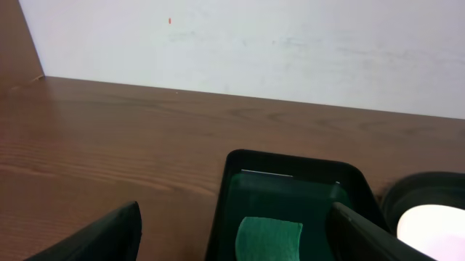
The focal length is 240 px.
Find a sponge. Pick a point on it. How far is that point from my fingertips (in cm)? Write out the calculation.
Where the fingertips would meet: at (232, 214), depth ≈ 9.5 cm
Sponge: at (269, 235), depth ≈ 23.6 cm
Forward = object depth - fingertip depth = 23.6 - 9.5 = 14.1 cm
Right of the fingertips ≈ 3.5 cm
Down from the fingertips ≈ 7.2 cm
Total distance = √(forward² + right² + down²) = √(14.1² + 3.5² + 7.2²) = 16.2 cm
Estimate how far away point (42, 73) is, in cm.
62.0
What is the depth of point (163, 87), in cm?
61.0
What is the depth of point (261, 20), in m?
0.506
